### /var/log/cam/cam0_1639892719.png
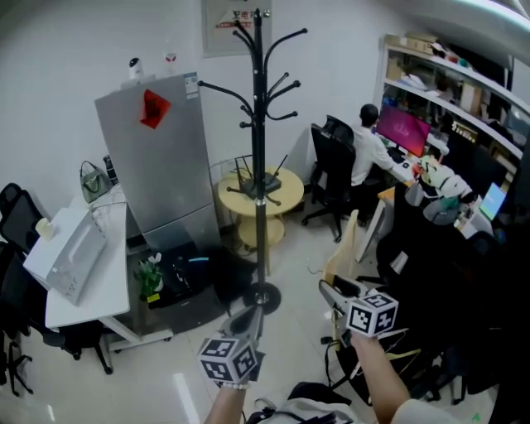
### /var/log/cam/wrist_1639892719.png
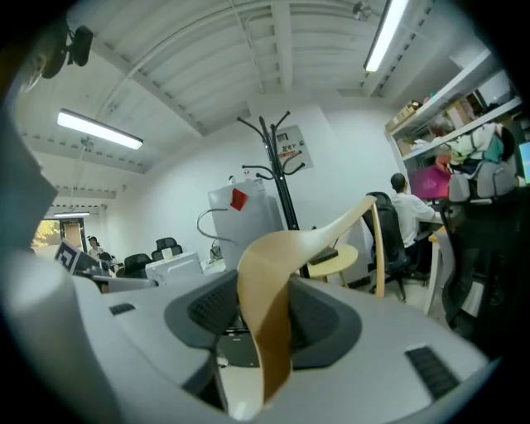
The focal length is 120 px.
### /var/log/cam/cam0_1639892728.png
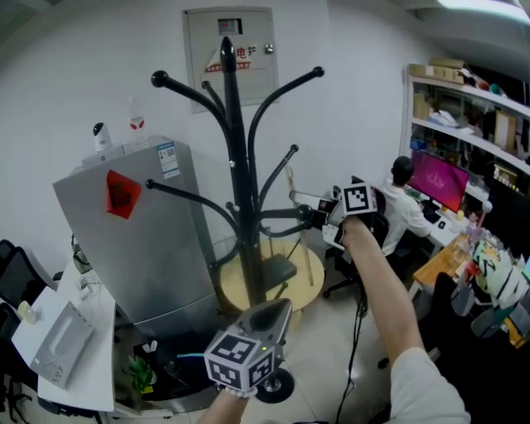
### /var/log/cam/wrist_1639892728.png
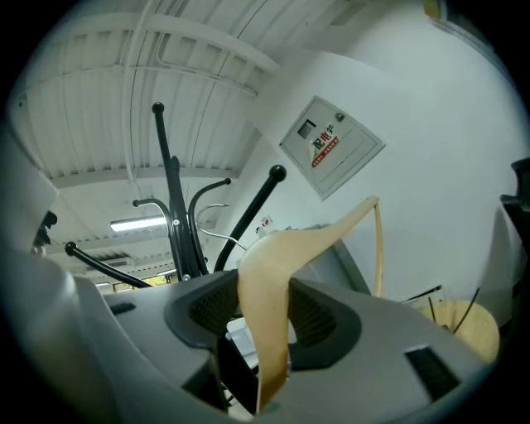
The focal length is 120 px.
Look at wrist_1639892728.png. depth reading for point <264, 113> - 1.08 meters
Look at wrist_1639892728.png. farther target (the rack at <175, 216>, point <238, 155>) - Point <238, 155>
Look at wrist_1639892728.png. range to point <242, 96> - 1.12 meters
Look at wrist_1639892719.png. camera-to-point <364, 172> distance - 1.34 meters
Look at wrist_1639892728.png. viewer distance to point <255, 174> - 1.60 meters
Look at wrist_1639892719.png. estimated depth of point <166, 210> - 1.95 meters
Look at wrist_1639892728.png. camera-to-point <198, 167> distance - 1.68 meters
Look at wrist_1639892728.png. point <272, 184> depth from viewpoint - 0.15 meters
